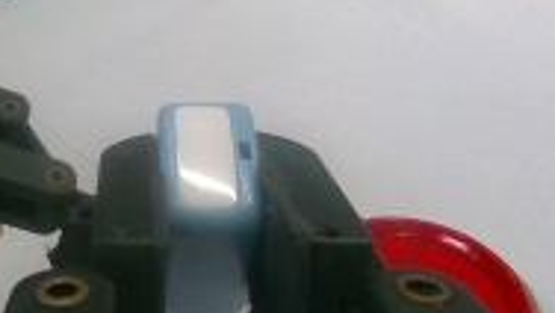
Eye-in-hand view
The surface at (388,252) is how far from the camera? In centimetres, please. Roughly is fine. About 24 cm.
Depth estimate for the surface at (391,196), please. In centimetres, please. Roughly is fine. About 28 cm.
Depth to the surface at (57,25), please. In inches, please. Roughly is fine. About 17 in.
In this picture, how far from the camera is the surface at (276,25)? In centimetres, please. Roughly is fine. About 40 cm.
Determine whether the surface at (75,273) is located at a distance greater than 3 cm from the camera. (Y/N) Y.
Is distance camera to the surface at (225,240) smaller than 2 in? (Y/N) N.
